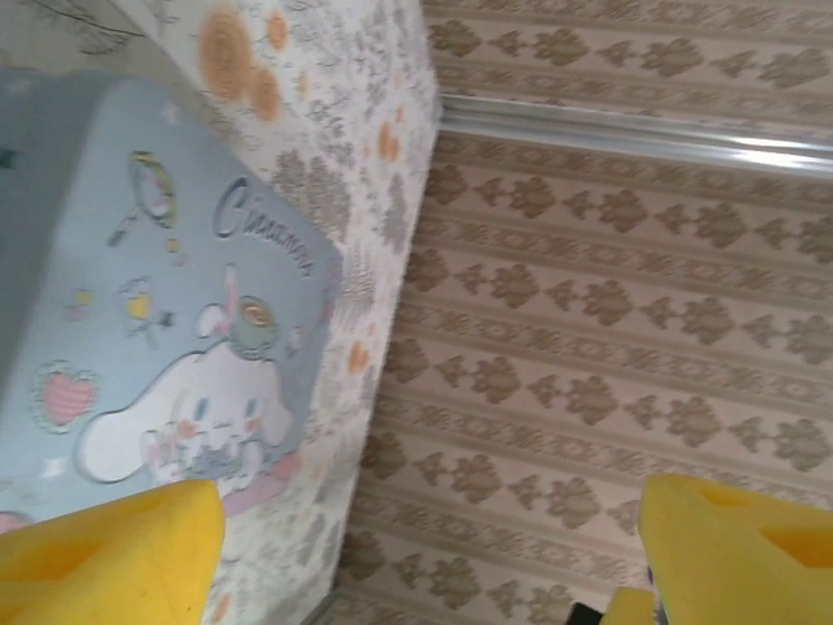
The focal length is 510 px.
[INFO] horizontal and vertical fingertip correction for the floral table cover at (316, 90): left 7.9 cm; up 5.7 cm
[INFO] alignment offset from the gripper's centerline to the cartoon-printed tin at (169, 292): left 7.4 cm; up 1.4 cm
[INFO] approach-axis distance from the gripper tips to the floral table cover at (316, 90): 33.2 cm
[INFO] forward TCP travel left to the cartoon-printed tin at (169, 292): 6.3 cm
